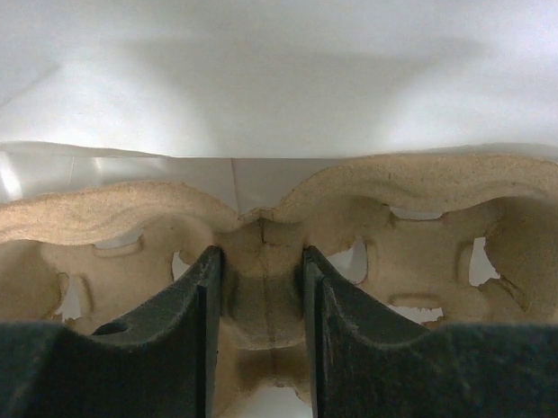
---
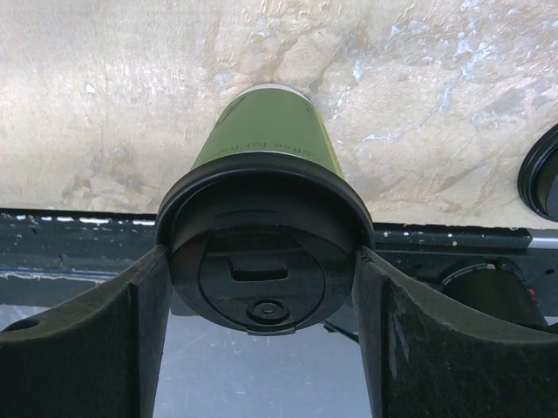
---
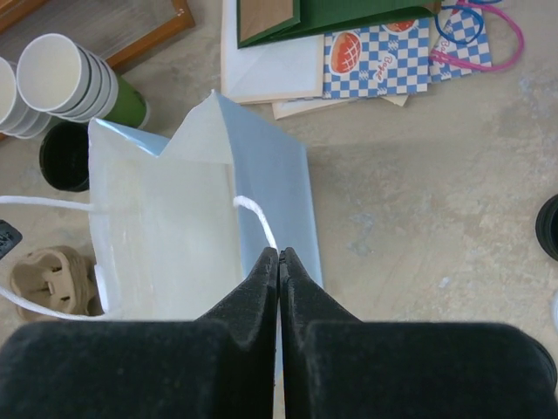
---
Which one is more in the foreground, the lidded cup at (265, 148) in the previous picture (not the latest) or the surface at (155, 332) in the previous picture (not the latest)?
surface at (155, 332) in the previous picture (not the latest)
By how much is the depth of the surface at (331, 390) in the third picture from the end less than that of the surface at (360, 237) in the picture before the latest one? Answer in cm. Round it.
5
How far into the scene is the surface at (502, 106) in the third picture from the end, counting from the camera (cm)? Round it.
16
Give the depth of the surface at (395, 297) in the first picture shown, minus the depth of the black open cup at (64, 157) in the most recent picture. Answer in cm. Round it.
-34
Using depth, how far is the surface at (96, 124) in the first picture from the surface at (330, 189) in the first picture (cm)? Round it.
11
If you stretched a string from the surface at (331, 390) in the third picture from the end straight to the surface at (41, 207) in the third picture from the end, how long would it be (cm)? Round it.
12
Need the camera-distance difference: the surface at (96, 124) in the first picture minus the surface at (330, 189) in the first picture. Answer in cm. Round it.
3
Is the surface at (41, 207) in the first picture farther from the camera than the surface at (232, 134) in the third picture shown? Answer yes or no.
no
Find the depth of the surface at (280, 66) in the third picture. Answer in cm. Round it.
51
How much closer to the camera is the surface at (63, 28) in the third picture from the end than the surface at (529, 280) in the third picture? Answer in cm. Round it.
29
